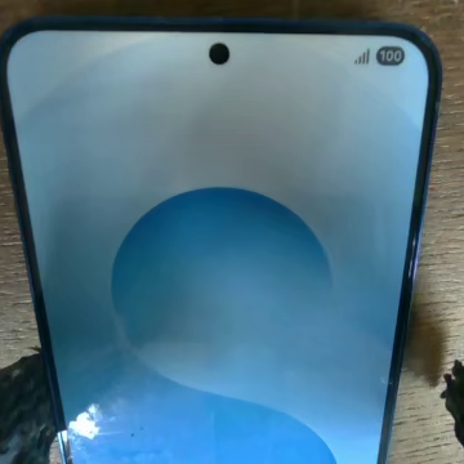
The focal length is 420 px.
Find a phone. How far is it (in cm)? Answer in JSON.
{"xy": [219, 141], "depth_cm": 7.5}
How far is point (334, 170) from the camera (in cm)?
7.8
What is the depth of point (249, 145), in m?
0.075
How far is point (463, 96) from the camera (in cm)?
8.3
